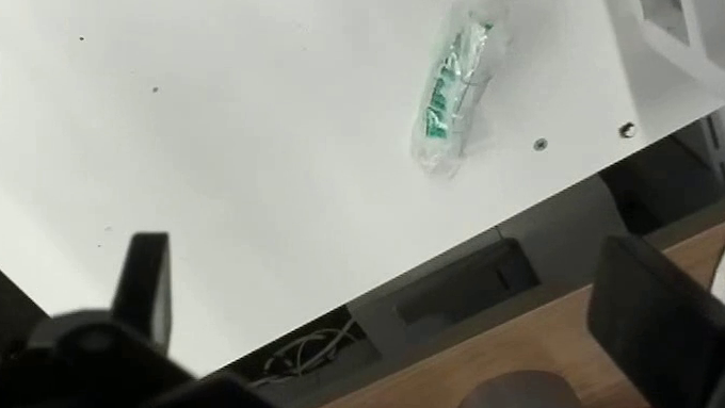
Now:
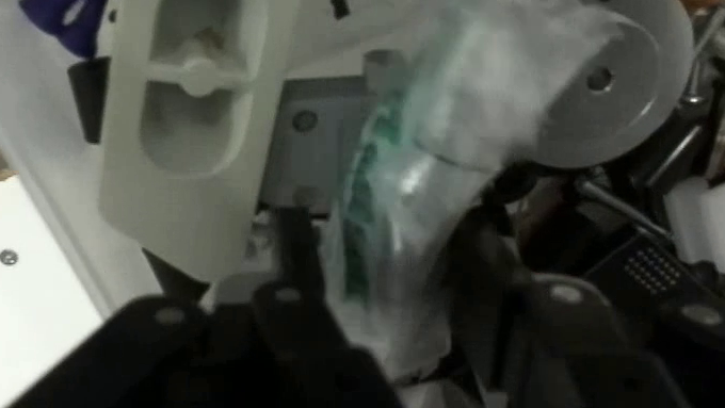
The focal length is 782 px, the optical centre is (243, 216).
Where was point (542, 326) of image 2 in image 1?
on the gripper
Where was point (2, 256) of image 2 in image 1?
out of view
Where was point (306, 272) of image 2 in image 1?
on the gripper
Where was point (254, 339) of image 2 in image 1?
on the gripper
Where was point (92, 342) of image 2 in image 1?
on the gripper
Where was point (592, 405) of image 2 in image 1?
on the gripper
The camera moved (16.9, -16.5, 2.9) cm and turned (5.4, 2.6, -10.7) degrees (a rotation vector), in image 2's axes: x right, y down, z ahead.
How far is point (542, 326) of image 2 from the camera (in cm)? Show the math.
Same point in image 1: it moves with the camera, so can't triangulate
Depth by eye ≈ 11.8 cm
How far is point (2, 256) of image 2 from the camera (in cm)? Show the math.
Same point in image 1: out of view, so can't triangulate
Depth by eye ≈ 32.5 cm
